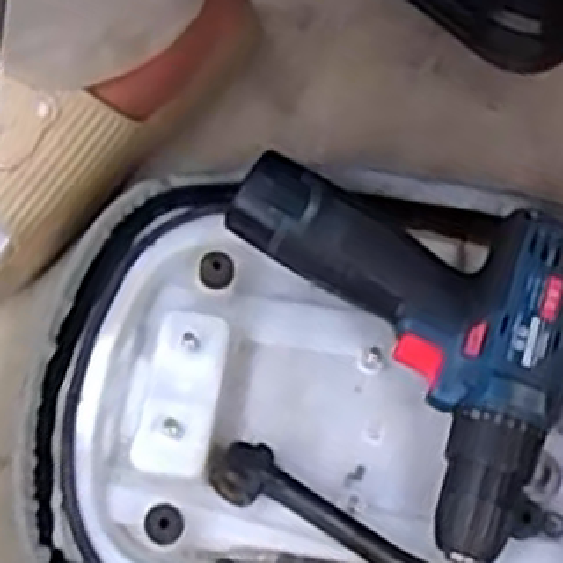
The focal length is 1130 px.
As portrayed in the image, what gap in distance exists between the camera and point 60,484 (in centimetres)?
58.9

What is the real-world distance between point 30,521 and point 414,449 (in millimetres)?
201

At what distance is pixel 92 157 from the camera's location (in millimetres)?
653

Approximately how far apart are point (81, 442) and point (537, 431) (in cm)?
23.4

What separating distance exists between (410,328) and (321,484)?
96 millimetres

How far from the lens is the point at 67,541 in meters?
0.58

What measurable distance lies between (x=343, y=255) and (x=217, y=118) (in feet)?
0.55

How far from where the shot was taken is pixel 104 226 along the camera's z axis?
628 millimetres

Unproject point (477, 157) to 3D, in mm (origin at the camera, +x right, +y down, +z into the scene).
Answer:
(123, -78, 707)

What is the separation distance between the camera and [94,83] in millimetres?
620

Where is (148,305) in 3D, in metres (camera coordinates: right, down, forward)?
(-0.076, 0.013, 0.645)

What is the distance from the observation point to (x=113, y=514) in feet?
1.97

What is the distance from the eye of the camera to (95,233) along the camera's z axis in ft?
2.05

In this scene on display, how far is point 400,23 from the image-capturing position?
743 mm

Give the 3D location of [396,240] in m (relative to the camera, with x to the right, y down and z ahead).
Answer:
(0.060, -0.022, 0.592)

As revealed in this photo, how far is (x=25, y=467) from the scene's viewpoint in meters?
0.58
